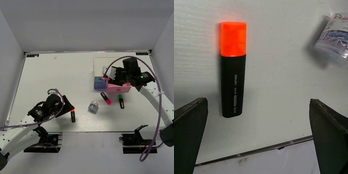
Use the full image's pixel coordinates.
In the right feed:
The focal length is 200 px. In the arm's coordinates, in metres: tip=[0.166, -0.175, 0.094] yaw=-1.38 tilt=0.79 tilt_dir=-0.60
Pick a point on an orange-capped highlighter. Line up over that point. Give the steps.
Orange-capped highlighter: pixel (233, 73)
Going straight down, the gripper lands at: (214, 73)
Offset right in the image ~ 0.015 m
Offset up in the image ~ 0.001 m
Image right, in the arm's axes = (cos(yaw), sin(yaw)) = (cos(-1.38), sin(-1.38)) = (0.190, -0.982)
Image up, in the arm's axes = (-sin(yaw), cos(yaw)) = (0.982, 0.190)
Move = offset right * image right + offset up * image up = 0.015 * (0.190, -0.982) + 0.001 * (0.982, 0.190) = (0.004, -0.015) m
Target = tip + move = (0.166, -0.175) + (0.004, -0.015) = (0.170, -0.190) m
Distance to move = sqrt(0.004**2 + (-0.015)**2) = 0.016 m
Lined up already (within 0.02 m)? 0.016 < 0.02, so yes
